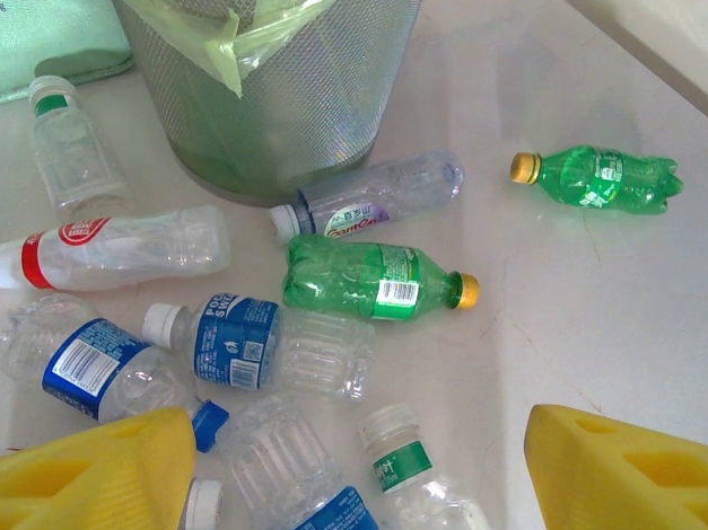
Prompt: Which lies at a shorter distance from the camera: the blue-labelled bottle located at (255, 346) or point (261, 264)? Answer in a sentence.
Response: Between the blue-labelled bottle located at (255, 346) and point (261, 264), the one closer to the camera is the blue-labelled bottle located at (255, 346).

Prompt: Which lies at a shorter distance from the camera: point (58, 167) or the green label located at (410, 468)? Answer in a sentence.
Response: Between point (58, 167) and the green label located at (410, 468), the one closer to the camera is the green label located at (410, 468).

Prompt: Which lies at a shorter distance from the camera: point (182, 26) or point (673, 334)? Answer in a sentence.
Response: Between point (182, 26) and point (673, 334), the one closer to the camera is point (182, 26).

